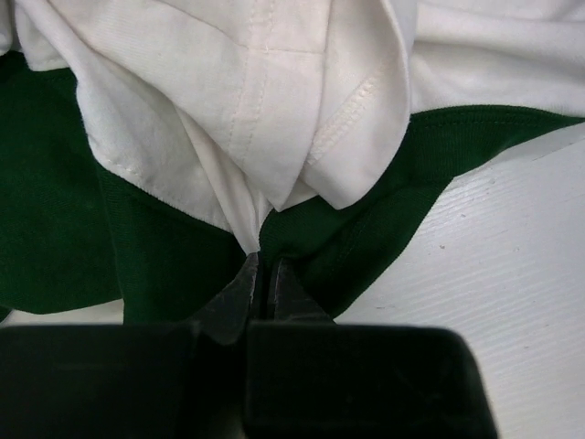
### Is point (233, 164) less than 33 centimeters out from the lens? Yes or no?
yes

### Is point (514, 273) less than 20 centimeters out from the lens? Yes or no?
yes

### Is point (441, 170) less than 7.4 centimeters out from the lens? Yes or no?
no

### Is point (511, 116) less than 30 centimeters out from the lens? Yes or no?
yes

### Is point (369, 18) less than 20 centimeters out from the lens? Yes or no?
yes

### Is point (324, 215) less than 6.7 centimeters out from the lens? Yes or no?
no

